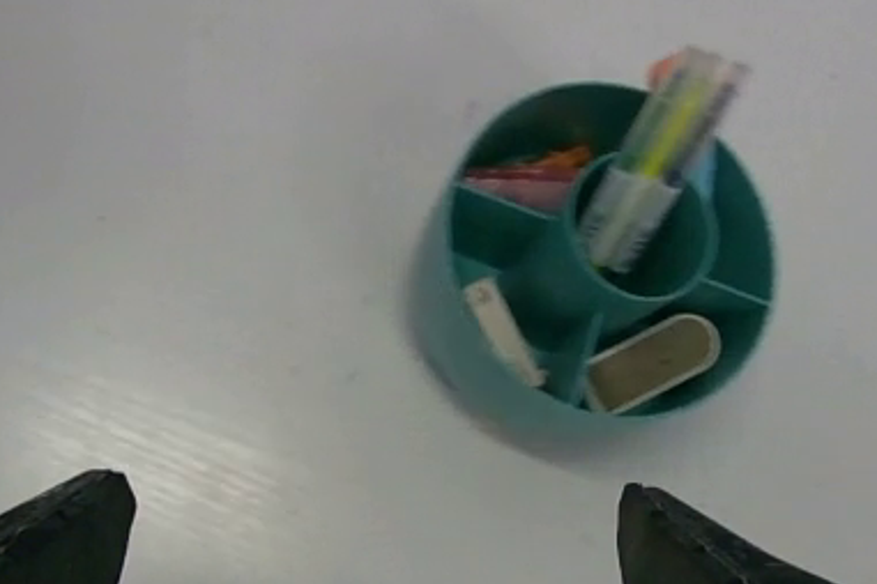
**whats the distance gripper tips -> the round teal organizer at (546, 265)
Round it.**
0.24 m

